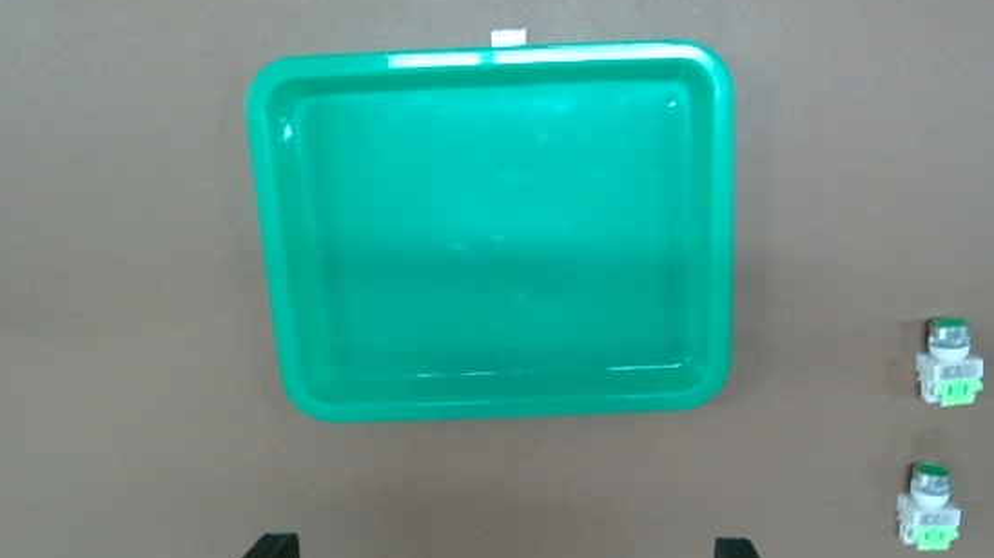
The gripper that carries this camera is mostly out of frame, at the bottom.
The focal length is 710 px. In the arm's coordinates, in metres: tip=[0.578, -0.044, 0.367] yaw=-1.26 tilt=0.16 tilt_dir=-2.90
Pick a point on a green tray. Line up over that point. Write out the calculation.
Green tray: at (496, 57)
Going straight down, the gripper lands at: (544, 247)
Offset right in the picture ~ -0.029 m
Offset up in the picture ~ 0.134 m
Picture right, in the arm's axes = (cos(yaw), sin(yaw)) = (cos(-1.26), sin(-1.26)) = (0.306, -0.952)
Picture up, in the arm's axes = (-sin(yaw), cos(yaw)) = (0.952, 0.306)
Move = offset right * picture right + offset up * picture up = -0.029 * (0.306, -0.952) + 0.134 * (0.952, 0.306) = (0.119, 0.069) m
Target = tip + move = (0.578, -0.044) + (0.119, 0.069) = (0.697, 0.025) m
Distance to move = sqrt(0.119**2 + 0.069**2) = 0.138 m
Lined up already (within 0.02 m)? 0.138 >= 0.02, so no
